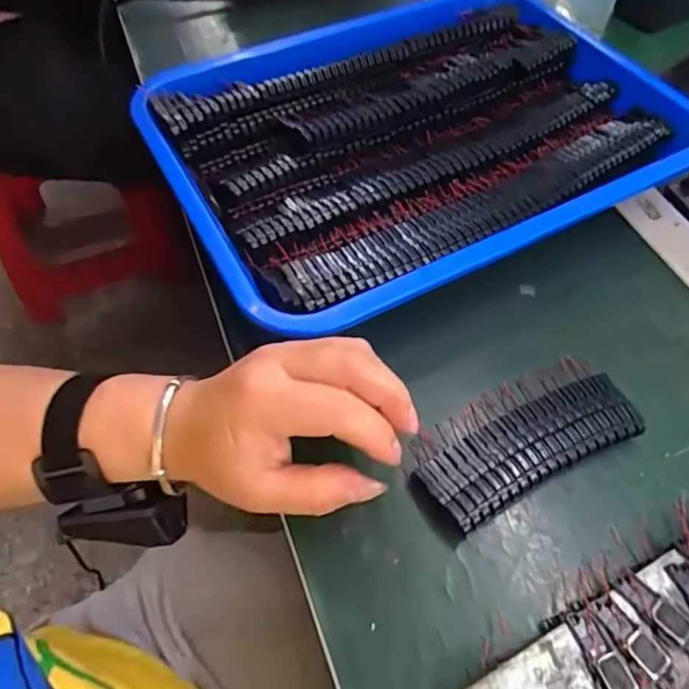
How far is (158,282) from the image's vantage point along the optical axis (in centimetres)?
153.4

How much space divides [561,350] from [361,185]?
0.546ft

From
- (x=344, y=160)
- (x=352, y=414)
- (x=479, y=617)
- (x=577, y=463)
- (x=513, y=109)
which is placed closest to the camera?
(x=352, y=414)

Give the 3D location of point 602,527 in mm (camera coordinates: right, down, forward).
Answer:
(129, 91, 297)

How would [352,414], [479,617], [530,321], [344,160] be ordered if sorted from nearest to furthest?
[352,414]
[479,617]
[530,321]
[344,160]

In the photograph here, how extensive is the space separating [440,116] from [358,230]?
4.97 inches

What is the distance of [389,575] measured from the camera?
285 mm

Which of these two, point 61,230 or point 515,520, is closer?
point 515,520

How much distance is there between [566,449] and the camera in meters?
0.303

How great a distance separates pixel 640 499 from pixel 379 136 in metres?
0.282

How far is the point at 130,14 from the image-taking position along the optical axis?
1.967 ft

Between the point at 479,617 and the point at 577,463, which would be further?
the point at 577,463

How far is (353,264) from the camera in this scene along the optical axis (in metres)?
0.346

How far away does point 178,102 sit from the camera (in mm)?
413

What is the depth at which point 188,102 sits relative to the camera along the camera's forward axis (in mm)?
413

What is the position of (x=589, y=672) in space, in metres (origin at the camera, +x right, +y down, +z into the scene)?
(0.102, 0.136, 0.250)

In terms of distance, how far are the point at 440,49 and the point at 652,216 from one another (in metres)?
0.206

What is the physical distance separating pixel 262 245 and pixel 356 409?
150 mm

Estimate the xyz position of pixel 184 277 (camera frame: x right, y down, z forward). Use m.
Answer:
(-0.430, -0.183, 1.552)

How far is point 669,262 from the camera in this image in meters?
0.387

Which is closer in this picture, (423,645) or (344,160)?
(423,645)

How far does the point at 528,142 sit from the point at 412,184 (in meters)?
0.101

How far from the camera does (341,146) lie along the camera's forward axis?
0.401 metres
